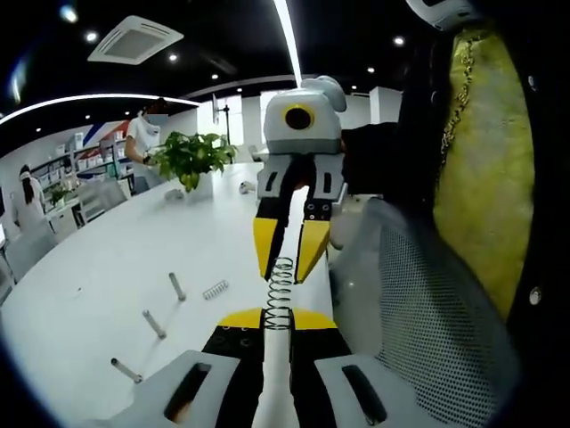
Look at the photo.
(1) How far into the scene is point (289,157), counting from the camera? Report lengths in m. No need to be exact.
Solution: Roughly 0.19 m.
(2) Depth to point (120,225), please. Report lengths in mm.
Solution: Approximately 600 mm.
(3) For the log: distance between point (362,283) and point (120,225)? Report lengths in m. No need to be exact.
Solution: It's about 0.89 m.
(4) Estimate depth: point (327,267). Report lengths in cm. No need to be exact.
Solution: 37 cm, roughly.
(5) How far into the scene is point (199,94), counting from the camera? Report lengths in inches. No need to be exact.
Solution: Looks like 160 in.
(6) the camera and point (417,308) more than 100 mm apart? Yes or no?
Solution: Yes
